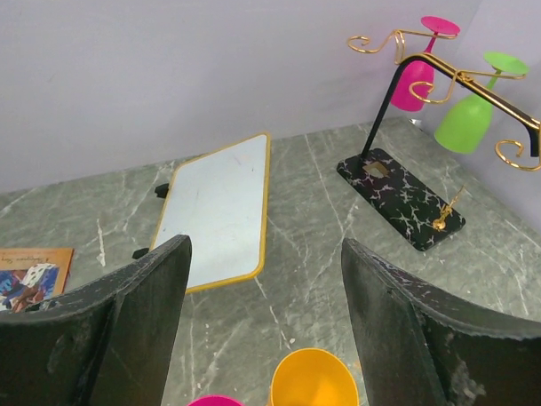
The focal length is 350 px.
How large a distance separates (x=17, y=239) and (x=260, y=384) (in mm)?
464

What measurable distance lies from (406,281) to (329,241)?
0.555 meters

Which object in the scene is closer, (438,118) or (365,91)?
(365,91)

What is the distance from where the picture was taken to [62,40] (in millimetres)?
506

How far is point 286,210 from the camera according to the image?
690mm

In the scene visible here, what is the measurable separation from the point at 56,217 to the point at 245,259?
389 millimetres

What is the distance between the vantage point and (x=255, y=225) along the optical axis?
1.597ft

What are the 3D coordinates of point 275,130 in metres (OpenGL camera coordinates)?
(0.012, 0.171, -0.817)

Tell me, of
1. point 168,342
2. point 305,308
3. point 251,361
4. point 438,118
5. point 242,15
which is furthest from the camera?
point 438,118

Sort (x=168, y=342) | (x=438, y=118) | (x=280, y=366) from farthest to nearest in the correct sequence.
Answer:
(x=438, y=118), (x=280, y=366), (x=168, y=342)

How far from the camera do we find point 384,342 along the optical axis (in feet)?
0.338

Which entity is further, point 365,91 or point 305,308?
point 365,91

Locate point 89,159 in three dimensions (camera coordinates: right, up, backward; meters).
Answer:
(-0.350, 0.084, -0.667)

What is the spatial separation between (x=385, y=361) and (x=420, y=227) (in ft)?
2.055

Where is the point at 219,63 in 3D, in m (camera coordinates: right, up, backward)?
(-0.093, 0.256, -0.636)

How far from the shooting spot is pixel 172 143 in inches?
28.37

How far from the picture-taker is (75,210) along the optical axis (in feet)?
2.066

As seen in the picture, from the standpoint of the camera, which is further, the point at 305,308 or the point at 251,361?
the point at 305,308

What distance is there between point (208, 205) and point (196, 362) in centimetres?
23.3

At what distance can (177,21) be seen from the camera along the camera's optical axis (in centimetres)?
55.4

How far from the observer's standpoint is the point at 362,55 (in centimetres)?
76.3

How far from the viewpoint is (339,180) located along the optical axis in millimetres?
764

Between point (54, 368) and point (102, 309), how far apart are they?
0.067 ft
